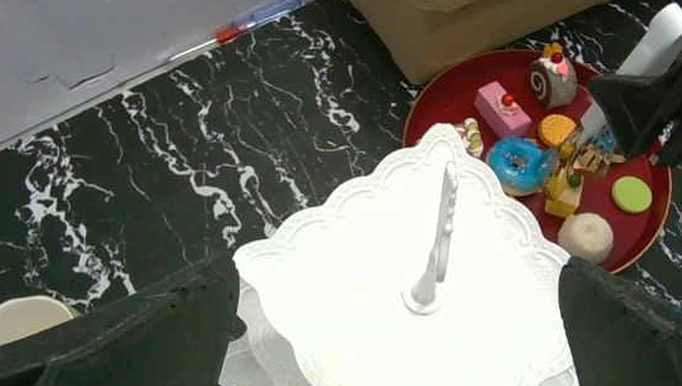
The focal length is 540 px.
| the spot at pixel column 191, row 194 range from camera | 60 centimeters |
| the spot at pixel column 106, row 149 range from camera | 63 centimeters |
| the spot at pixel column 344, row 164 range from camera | 61 centimeters |
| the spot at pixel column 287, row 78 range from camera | 67 centimeters |
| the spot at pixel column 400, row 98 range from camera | 65 centimeters |
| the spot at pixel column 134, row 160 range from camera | 62 centimeters |
